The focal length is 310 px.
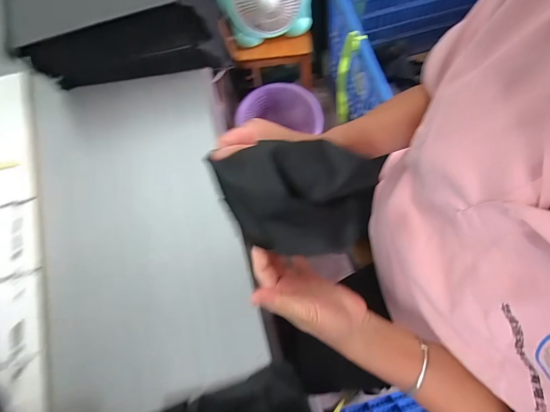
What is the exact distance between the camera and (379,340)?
0.316 m

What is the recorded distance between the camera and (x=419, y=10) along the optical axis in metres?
1.099

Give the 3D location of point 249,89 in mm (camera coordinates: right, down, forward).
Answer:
(-78, -390, 1065)

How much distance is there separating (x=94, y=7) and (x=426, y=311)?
0.658m

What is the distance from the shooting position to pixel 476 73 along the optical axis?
0.233 metres

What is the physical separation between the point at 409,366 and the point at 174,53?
553 mm

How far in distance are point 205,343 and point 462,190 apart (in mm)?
415

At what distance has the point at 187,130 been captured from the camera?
22.31 inches

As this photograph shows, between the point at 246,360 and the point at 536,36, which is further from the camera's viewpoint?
the point at 246,360

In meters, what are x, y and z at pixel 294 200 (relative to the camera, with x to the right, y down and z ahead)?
(0.018, -0.005, 0.258)

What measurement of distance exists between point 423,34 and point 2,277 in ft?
4.739

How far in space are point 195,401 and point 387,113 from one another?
0.426m

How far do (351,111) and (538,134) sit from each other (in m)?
1.033

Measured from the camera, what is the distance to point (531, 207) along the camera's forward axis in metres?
0.179

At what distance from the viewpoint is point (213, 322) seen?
500mm

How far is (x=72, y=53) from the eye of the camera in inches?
19.02

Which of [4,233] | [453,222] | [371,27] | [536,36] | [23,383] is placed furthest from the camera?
[371,27]

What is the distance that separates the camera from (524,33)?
19.4 centimetres

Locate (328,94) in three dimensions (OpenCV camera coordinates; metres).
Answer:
(0.243, -0.492, 1.360)

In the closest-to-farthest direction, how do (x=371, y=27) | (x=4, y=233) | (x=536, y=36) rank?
(x=536, y=36) → (x=4, y=233) → (x=371, y=27)

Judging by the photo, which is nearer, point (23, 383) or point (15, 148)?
point (23, 383)

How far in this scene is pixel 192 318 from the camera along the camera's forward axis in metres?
0.497

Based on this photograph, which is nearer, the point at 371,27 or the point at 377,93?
the point at 377,93
